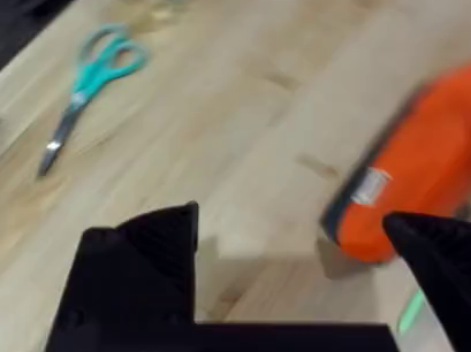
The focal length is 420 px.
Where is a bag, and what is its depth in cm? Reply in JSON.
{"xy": [439, 153], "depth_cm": 37.3}
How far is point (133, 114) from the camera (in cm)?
48.6
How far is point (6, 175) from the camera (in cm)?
48.0
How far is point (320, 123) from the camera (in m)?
0.464
